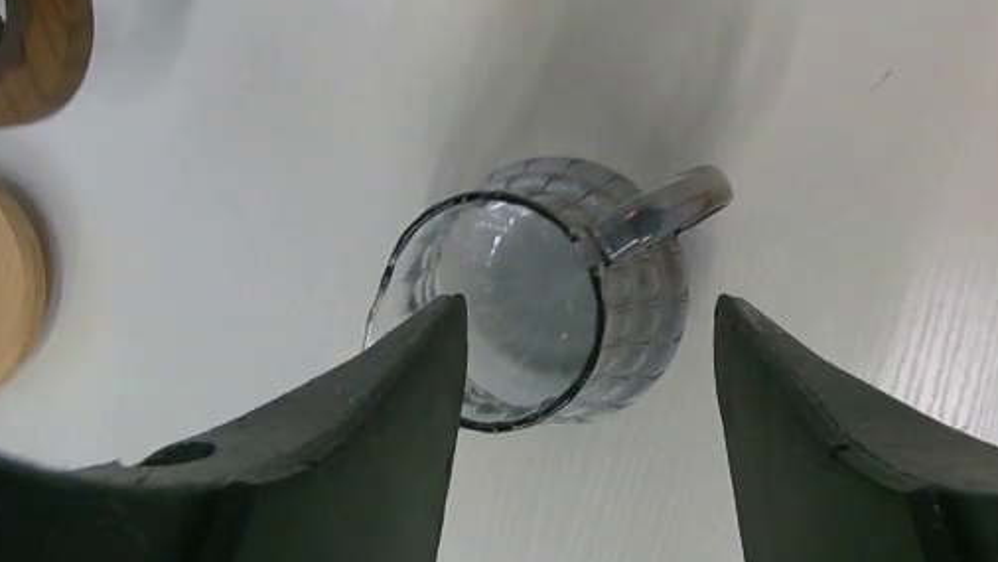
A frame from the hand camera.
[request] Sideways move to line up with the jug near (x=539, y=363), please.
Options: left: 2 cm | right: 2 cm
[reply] left: 2 cm
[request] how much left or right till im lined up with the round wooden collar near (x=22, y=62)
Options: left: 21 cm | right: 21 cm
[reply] left: 21 cm
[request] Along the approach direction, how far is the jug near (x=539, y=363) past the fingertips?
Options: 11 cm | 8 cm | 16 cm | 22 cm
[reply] 8 cm
